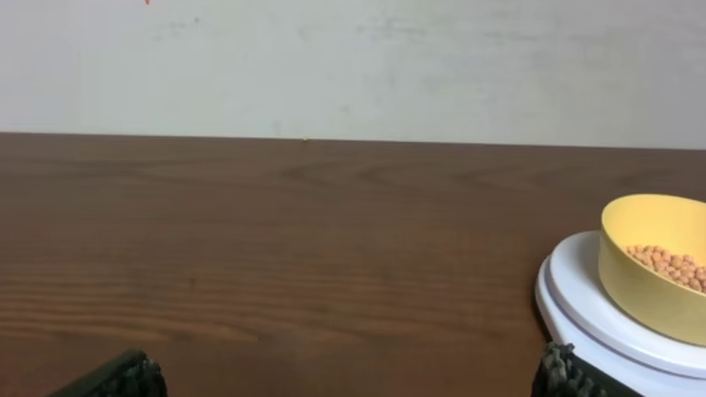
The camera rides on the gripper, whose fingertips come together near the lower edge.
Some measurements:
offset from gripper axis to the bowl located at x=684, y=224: right by 247 mm / down by 84 mm
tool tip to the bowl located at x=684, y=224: 350 mm
